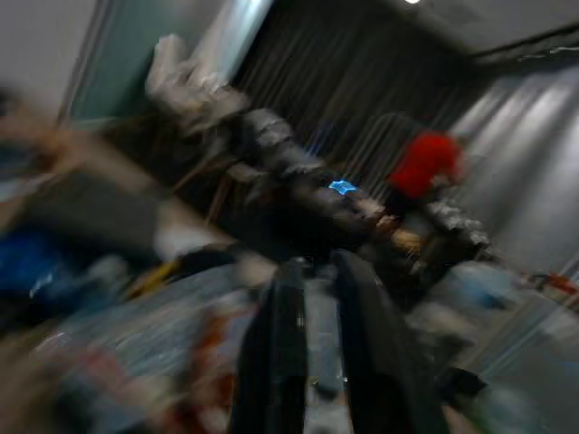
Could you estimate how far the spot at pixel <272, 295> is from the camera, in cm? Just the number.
8.0
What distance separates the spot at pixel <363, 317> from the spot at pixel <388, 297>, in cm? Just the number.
1.0
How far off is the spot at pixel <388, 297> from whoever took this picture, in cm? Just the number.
8.1
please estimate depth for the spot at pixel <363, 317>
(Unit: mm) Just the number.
74
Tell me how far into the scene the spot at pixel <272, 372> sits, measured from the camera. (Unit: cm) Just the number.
6.3
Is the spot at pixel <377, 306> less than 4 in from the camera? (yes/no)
yes
